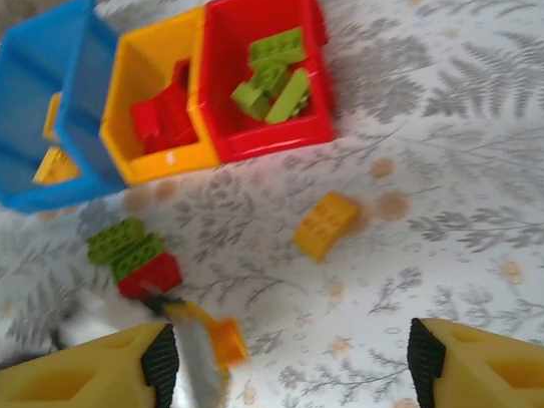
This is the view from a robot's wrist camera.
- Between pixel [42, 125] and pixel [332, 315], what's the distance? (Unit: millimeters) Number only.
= 465
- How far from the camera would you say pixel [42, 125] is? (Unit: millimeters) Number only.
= 540
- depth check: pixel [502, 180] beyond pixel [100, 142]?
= No
